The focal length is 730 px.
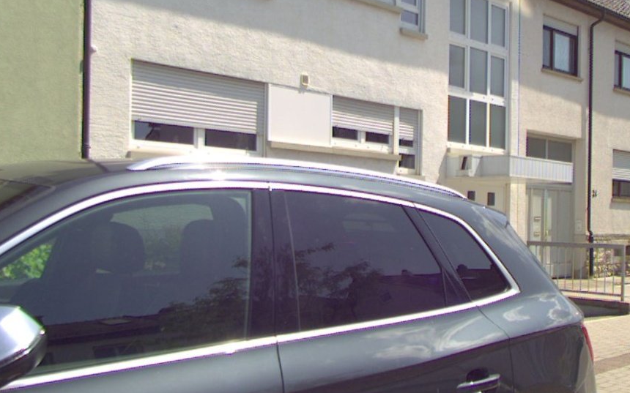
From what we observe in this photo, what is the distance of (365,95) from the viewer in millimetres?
13362

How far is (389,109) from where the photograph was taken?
13.9m

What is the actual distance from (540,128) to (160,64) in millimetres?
10263

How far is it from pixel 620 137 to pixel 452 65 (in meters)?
7.28

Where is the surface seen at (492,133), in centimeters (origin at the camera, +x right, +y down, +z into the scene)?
(408, -139, 1686)

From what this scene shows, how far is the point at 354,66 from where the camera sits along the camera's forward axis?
519 inches

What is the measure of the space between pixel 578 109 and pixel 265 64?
9917mm

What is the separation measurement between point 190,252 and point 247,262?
1653 millimetres

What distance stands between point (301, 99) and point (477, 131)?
6.40 metres

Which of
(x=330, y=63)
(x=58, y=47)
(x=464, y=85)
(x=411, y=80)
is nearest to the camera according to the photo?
(x=58, y=47)

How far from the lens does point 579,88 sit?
18.4 meters

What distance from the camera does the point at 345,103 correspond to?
43.1 feet

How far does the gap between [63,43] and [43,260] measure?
26.9 feet

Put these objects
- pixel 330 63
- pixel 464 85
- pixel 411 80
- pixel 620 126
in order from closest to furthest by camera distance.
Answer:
1. pixel 330 63
2. pixel 411 80
3. pixel 464 85
4. pixel 620 126

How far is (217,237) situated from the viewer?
192cm

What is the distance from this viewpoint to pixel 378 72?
1361 centimetres

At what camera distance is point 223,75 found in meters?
11.4

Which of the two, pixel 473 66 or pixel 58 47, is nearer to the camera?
pixel 58 47

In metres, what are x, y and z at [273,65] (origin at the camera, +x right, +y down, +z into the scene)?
(-0.69, -2.07, 11.96)

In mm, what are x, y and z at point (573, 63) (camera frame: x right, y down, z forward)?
(6652, -3304, 18895)

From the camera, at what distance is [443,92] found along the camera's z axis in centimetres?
1489

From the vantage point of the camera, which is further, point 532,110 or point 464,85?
point 532,110

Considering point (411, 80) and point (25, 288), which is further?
point (411, 80)
